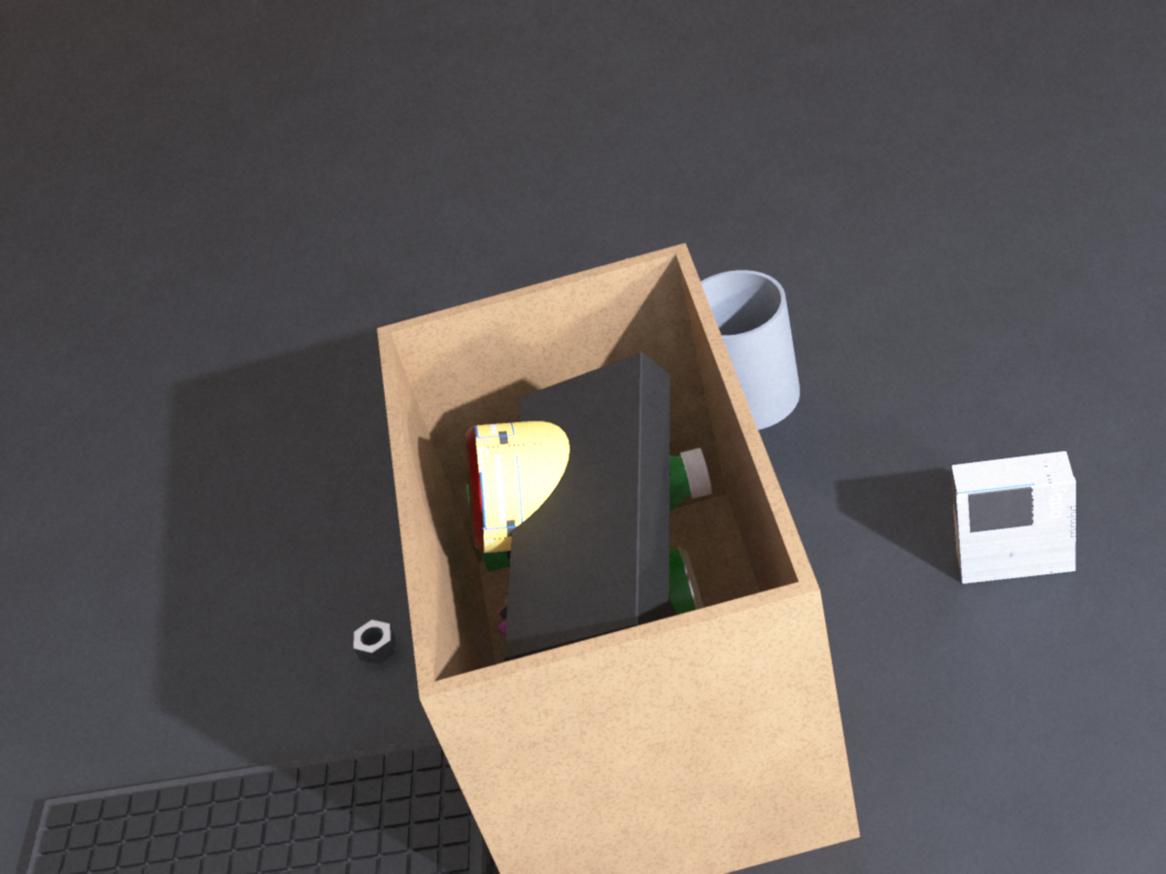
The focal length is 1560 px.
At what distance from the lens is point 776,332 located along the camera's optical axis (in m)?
1.108

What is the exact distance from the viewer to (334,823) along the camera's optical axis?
37.74 inches

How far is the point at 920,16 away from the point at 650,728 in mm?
970

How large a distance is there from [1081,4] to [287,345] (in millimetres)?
815

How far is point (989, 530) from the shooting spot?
976 mm

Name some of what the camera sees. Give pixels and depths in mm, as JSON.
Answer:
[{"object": "nut", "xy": [371, 635], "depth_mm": 1080}]

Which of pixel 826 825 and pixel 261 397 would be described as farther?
pixel 261 397

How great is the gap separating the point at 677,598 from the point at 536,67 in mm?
811

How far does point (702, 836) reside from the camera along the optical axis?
868 millimetres

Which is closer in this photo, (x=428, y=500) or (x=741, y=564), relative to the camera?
(x=428, y=500)

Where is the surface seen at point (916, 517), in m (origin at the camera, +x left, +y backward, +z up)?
(-0.228, -1.061, -0.055)

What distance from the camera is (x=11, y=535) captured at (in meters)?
1.248

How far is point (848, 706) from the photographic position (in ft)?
3.155

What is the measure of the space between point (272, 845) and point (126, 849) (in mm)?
97

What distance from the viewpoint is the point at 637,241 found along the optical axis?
4.453 feet

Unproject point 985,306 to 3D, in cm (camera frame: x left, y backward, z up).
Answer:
(-31.1, -120.1, 10.1)

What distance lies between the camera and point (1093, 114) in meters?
1.352

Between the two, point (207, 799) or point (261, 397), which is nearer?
point (207, 799)
